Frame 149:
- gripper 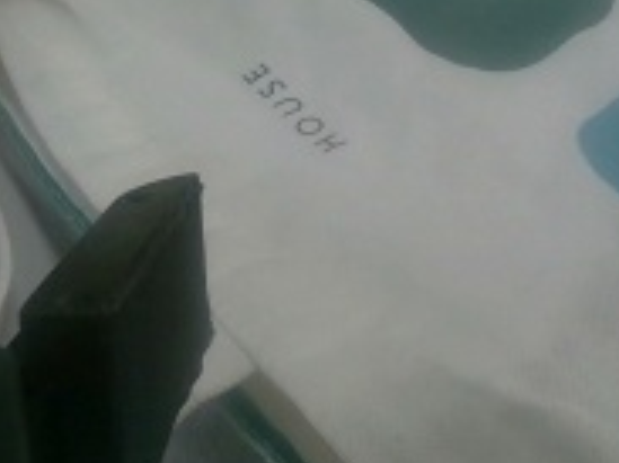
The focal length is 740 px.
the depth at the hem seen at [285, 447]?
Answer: 137 mm.
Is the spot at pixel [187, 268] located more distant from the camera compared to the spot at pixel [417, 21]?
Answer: No.
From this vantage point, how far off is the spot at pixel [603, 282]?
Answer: 188 mm.
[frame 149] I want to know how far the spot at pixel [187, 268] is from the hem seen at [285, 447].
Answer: 57 mm.
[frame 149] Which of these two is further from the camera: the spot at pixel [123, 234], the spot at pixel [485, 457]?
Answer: The spot at pixel [485, 457].
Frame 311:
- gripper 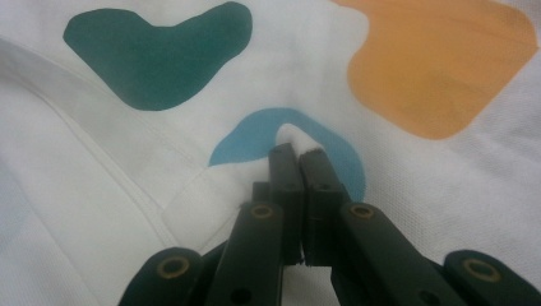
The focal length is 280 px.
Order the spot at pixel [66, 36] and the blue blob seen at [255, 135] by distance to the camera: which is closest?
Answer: The blue blob seen at [255, 135].
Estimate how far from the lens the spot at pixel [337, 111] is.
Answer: 99 mm.
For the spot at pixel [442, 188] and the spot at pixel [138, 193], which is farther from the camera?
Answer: The spot at pixel [138, 193].
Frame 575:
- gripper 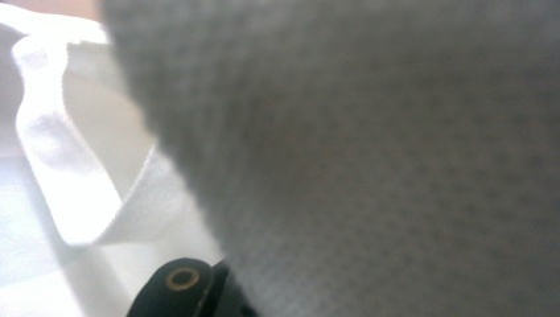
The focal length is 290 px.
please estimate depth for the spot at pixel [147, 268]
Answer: 239 mm.
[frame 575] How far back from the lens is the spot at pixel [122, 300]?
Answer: 228 mm.
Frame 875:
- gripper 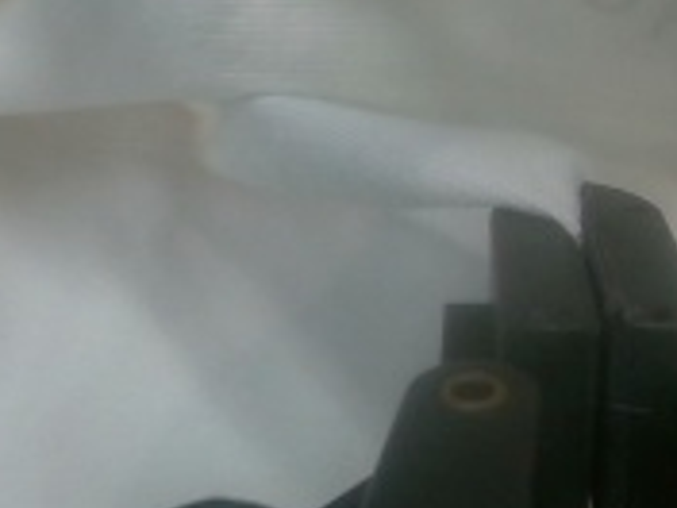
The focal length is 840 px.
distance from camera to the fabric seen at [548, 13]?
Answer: 124 mm.
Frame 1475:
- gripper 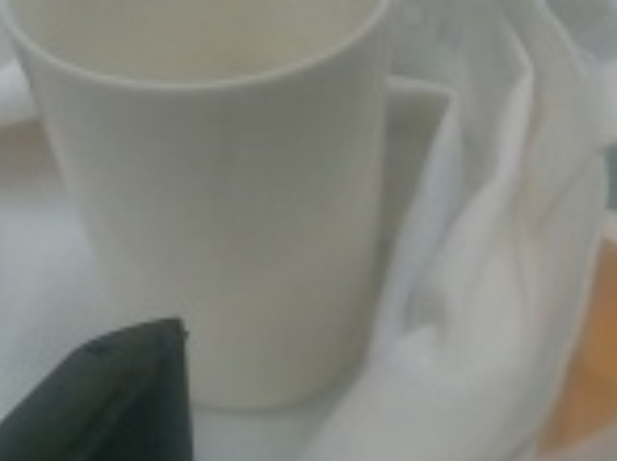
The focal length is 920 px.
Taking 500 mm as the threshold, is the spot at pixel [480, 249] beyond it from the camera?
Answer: No.
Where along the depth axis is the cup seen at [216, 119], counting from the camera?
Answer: 157 mm.
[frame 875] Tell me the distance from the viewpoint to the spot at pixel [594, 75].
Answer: 136 mm.
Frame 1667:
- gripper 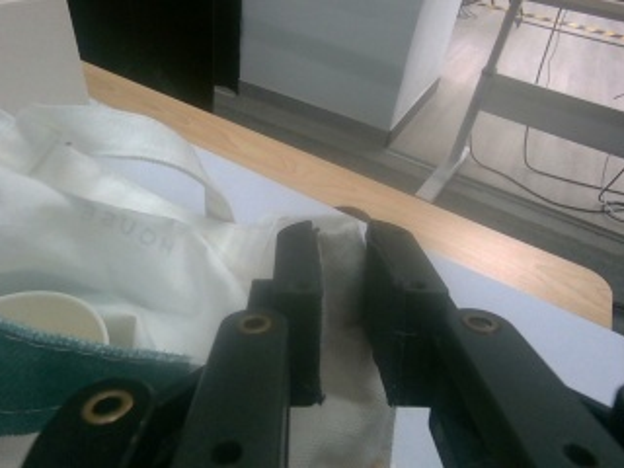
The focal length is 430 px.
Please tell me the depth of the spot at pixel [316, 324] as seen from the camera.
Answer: 75 mm.
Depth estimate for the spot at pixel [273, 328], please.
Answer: 67 mm.
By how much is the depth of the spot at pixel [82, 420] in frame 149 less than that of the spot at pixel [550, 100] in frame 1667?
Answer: 1385 mm.
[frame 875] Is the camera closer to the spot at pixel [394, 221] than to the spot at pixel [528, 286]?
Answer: No.
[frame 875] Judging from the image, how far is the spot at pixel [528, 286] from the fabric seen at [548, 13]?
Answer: 56 mm.
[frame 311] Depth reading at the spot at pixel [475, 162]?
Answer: 85 mm.
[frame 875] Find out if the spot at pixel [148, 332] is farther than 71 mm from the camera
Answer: Yes.
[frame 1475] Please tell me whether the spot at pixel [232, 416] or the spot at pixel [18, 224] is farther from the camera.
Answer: The spot at pixel [18, 224].
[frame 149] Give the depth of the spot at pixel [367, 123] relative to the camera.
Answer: 238 mm.
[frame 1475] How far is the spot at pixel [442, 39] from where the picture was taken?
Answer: 237 mm.
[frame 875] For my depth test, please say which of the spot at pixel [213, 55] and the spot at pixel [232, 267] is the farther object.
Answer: The spot at pixel [232, 267].
